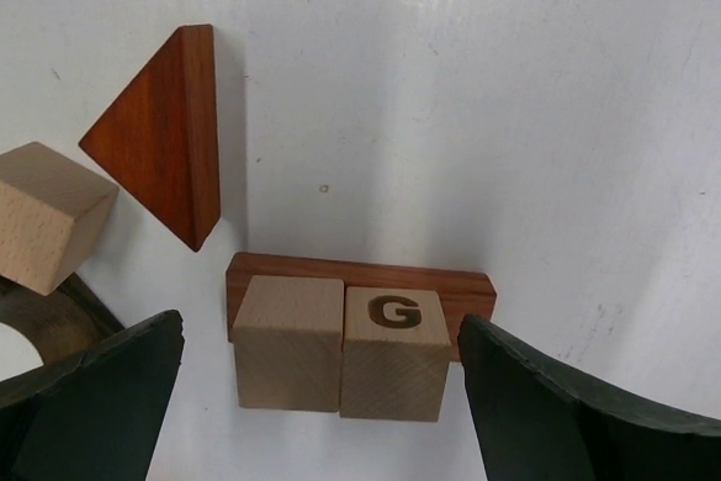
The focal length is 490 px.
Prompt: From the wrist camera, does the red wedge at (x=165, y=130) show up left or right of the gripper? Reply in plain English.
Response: From the hand's current position, the red wedge at (x=165, y=130) is to the left.

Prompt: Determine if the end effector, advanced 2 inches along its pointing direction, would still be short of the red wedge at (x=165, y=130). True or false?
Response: False.

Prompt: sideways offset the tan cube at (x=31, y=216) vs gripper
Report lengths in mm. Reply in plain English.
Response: In the left-right direction, the tan cube at (x=31, y=216) is displaced from the claw by 80 millimetres left.

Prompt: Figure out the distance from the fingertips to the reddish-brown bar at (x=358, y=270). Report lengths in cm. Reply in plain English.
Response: The gap between the jaw tips and the reddish-brown bar at (x=358, y=270) is about 2.5 centimetres.

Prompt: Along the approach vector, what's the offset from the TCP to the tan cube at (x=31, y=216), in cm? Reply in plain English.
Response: Counting only the direction the gripper points, the tan cube at (x=31, y=216) is ahead of the jaw tips by 1.3 centimetres.

